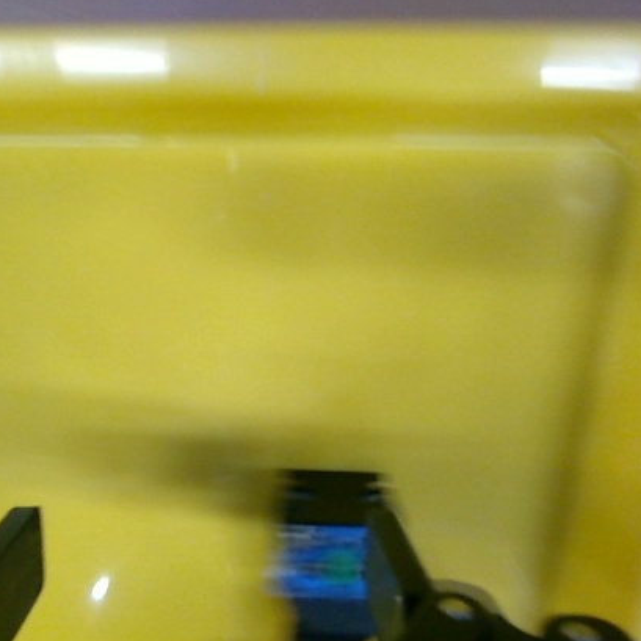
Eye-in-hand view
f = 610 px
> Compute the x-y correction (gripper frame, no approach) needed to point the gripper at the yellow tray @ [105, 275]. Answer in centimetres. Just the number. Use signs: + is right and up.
[-3, 7]
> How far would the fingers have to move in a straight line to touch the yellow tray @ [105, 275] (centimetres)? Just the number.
8
